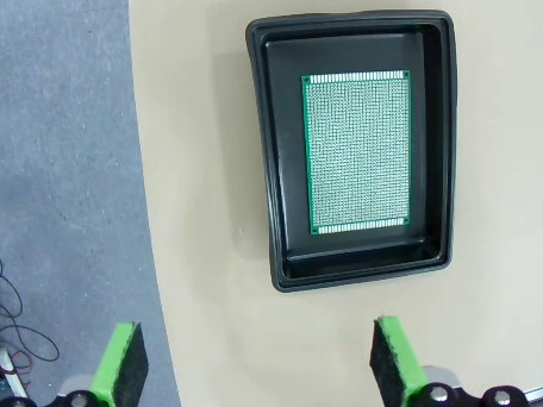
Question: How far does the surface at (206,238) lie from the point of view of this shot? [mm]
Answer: 326 mm

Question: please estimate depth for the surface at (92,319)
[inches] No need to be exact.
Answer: 54 in

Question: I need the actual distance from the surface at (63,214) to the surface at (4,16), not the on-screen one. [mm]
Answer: 648 mm

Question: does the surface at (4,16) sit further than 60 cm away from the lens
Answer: Yes

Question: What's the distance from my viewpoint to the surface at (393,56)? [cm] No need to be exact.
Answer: 28 cm

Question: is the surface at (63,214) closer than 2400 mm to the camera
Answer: Yes

